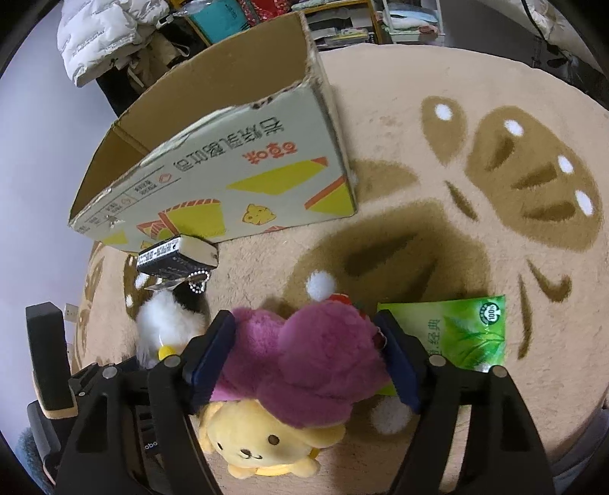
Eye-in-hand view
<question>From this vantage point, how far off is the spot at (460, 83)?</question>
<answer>167 millimetres.</answer>
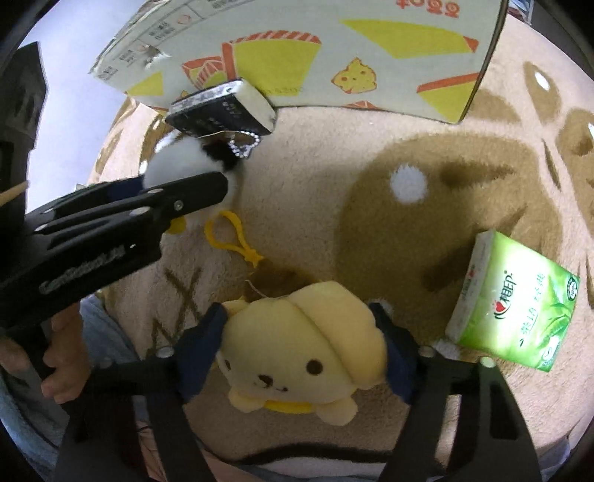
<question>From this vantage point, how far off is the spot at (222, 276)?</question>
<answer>143 millimetres.</answer>
